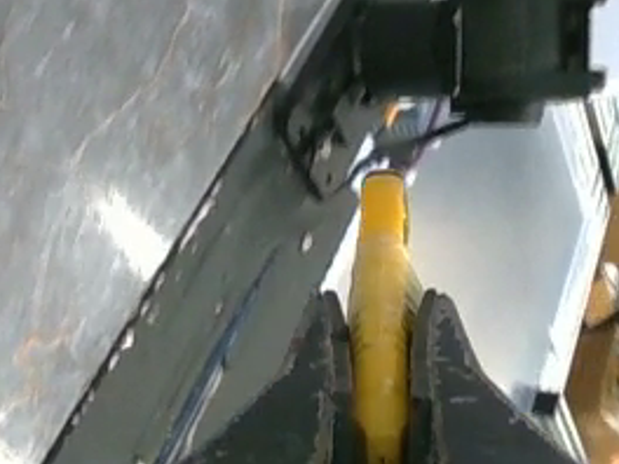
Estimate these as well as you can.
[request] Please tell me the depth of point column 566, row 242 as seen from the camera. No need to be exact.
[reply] around 99 centimeters
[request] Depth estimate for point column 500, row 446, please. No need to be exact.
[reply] around 8 centimeters
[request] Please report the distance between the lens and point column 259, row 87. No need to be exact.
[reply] around 50 centimeters
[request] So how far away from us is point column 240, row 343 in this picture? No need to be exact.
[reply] around 49 centimeters
